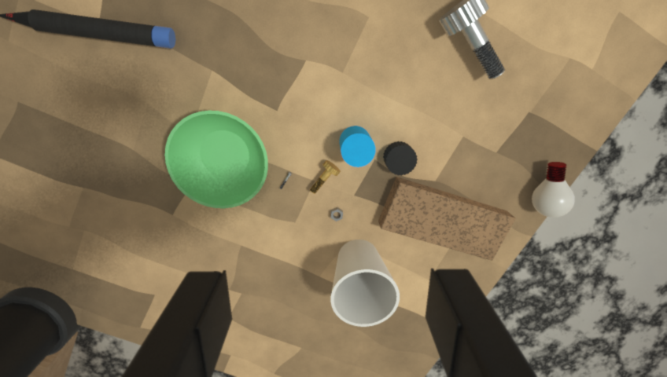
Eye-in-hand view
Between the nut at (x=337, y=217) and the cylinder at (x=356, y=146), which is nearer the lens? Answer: The cylinder, I think.
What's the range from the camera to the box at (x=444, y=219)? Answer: 37.4 centimeters or so.
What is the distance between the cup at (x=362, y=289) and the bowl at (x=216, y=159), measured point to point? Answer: Approximately 21.2 centimeters.
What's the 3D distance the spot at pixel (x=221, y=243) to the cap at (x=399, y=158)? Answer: roughly 22.2 centimeters
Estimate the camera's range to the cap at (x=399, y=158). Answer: Its depth is about 35.2 centimeters.
